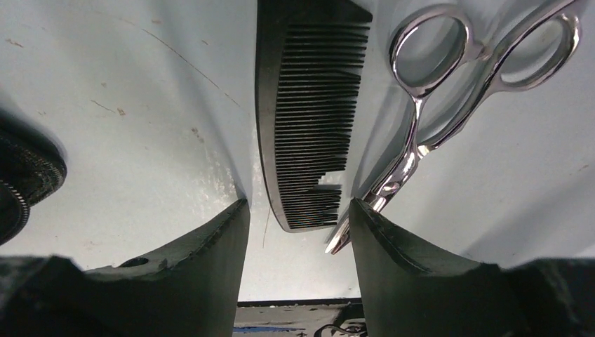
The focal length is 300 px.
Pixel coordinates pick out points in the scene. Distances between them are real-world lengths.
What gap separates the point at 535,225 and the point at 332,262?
131 mm

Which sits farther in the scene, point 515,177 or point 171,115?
point 515,177

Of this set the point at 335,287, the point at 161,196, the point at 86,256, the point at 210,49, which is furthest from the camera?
the point at 335,287

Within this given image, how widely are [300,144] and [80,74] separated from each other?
77 millimetres

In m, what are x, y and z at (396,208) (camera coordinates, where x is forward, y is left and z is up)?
(0.163, -0.052, -0.021)

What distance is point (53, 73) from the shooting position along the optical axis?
3.61 inches

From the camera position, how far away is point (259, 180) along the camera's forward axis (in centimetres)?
13.7

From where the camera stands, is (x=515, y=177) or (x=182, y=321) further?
(x=515, y=177)

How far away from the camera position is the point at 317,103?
0.352 feet

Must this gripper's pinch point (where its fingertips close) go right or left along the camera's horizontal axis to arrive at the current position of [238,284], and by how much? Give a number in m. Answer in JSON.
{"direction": "left", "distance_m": 0.025}

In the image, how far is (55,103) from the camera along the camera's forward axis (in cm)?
9.9

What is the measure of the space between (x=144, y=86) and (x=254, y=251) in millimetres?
121

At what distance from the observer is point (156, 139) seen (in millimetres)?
114

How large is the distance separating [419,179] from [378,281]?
0.225ft

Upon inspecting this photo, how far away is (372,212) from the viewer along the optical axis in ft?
0.40

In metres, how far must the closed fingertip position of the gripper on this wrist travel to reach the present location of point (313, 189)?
0.01

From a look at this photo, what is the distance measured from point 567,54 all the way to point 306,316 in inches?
10.63

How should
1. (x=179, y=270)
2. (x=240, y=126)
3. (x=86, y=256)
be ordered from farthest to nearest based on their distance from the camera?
(x=86, y=256)
(x=240, y=126)
(x=179, y=270)

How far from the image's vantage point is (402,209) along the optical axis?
16.4 cm

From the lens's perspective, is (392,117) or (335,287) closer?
(392,117)

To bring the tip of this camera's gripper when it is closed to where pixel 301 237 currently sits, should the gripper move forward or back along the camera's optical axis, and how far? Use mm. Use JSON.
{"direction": "forward", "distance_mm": 29}

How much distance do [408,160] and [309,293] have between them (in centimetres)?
16.0

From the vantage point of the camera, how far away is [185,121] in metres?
0.11

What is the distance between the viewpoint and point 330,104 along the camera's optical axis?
4.24 inches

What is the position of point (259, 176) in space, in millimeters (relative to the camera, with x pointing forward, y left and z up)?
(136, 18, -3)

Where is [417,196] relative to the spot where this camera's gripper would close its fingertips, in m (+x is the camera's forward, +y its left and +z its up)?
(0.006, -0.061, 0.003)

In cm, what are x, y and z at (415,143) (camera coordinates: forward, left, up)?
(12.6, -4.8, 1.1)
